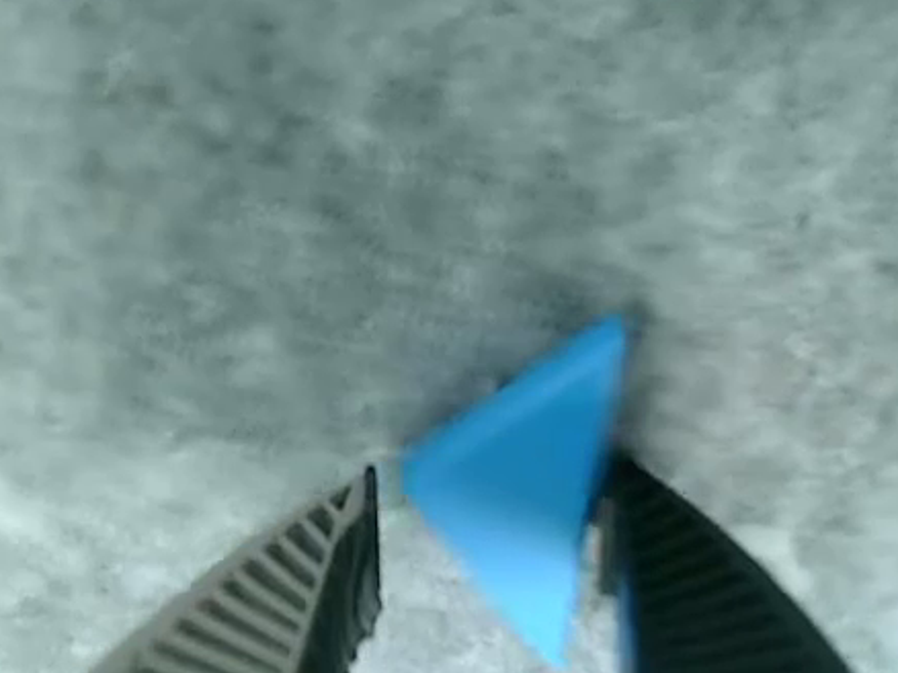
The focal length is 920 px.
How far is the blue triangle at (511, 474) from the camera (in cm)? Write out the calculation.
Real size ≈ 2.4 cm
Endpoints: (408, 453), (593, 492)
Size in pixels = √((593 - 408)² + (492 - 453)²) = 189 px
Depth = focal length · real size / size in pixels = 920 · 2.4 / 189 = 11.7 cm
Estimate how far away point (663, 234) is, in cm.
11.2
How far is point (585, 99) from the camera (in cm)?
10.6
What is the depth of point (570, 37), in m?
0.10
